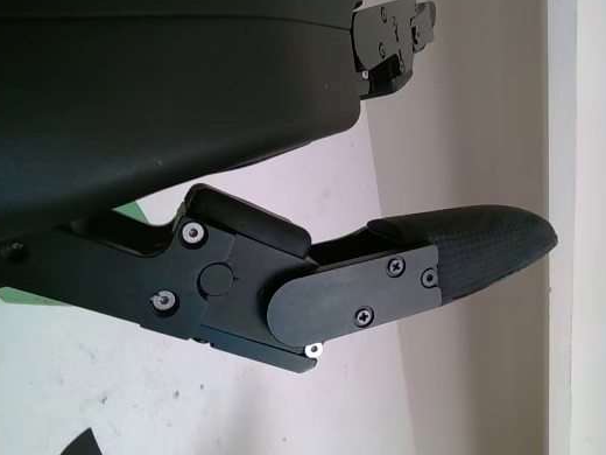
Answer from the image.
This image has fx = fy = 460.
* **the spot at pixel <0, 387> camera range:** 170 mm.
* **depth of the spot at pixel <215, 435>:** 274 mm.
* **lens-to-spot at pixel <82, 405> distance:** 199 mm.
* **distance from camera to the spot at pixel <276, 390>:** 336 mm.
